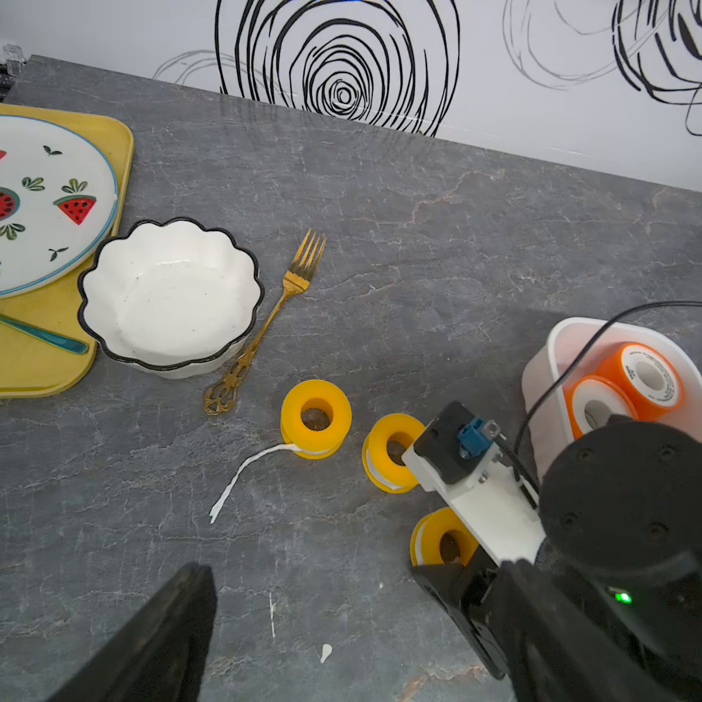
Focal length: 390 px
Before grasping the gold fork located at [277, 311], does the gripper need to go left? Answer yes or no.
Yes

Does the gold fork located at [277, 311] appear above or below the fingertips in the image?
Above

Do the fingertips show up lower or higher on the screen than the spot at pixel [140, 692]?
Higher

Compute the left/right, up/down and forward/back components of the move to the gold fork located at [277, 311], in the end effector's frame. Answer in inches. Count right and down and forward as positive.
-3.0, +2.0, +11.8

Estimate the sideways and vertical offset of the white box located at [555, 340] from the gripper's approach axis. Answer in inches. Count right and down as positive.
+7.5, +2.7

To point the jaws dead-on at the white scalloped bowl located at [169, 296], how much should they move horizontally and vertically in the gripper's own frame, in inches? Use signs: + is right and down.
-6.6, +1.2

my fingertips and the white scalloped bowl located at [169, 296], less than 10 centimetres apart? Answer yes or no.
No

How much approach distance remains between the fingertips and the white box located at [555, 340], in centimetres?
27.3

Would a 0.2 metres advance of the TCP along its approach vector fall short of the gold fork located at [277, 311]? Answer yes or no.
Yes

